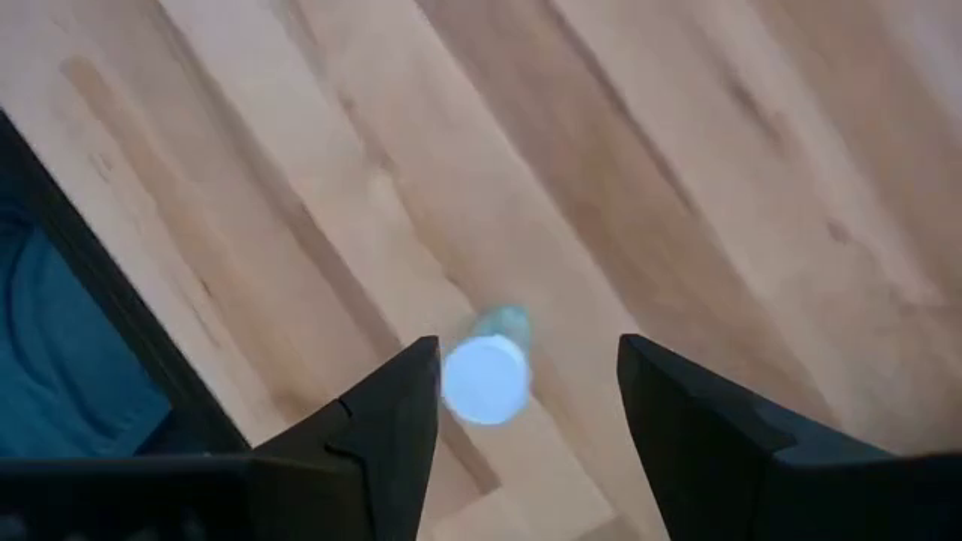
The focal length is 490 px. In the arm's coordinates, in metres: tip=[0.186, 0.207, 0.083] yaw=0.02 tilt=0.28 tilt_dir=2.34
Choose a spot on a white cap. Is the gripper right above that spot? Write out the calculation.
White cap: at (486, 374)
Where the gripper would land: (560, 281)
Offset right in the picture ≈ -0.017 m
Offset up in the picture ≈ -0.016 m
Picture right, in the arm's axes = (cos(yaw), sin(yaw)) = (cos(0.02), sin(0.02)) = (1.000, 0.020)
Picture up, in the arm's axes = (-sin(yaw), cos(yaw)) = (-0.020, 1.000)
Move = offset right × picture right + offset up × picture up = -0.017 × (1.000, 0.020) + (-0.016) × (-0.020, 1.000) = (-0.017, -0.016) m
New position = tip + move = (0.186, 0.207) + (-0.017, -0.016) = (0.169, 0.191) m
Distance to move = √((-0.017)² + (-0.016)²) = 0.023 m
Lined up (within 0.02 m)? 0.023 ≥ 0.02, so no
